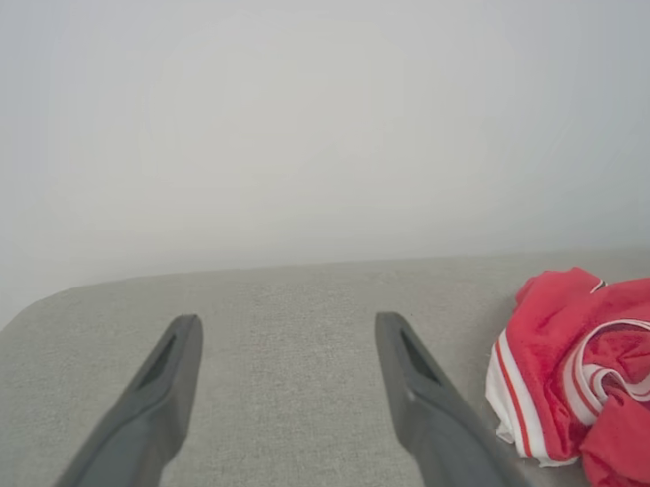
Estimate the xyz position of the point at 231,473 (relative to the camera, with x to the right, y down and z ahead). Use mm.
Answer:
(-59, 145, 267)

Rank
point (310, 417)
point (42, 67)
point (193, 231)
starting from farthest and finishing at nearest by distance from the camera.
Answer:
point (193, 231) → point (42, 67) → point (310, 417)

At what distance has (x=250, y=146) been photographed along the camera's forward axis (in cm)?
51.9

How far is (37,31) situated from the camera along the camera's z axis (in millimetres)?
406

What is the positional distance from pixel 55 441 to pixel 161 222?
0.997 feet

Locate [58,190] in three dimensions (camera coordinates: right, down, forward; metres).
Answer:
(-0.317, -0.063, 0.496)

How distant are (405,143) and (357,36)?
0.15 meters

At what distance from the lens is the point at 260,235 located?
591 mm

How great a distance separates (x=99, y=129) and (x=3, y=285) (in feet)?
0.89

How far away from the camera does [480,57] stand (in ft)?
1.74

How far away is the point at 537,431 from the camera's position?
0.26 m

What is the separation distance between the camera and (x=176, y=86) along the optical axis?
46.3cm

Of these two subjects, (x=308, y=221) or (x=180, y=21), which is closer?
(x=180, y=21)

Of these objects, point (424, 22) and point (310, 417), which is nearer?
point (310, 417)

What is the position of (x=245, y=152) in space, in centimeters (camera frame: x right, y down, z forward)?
(-9.5, -11.0, 52.3)

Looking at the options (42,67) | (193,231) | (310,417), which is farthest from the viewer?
(193,231)

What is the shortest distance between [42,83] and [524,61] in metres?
0.55

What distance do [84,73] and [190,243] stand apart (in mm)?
234

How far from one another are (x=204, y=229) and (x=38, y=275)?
23.1 cm

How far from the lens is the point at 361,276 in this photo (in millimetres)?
432

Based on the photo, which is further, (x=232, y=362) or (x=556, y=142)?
(x=556, y=142)

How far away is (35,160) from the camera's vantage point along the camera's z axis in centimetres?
47.1

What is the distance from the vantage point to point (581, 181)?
0.67 metres
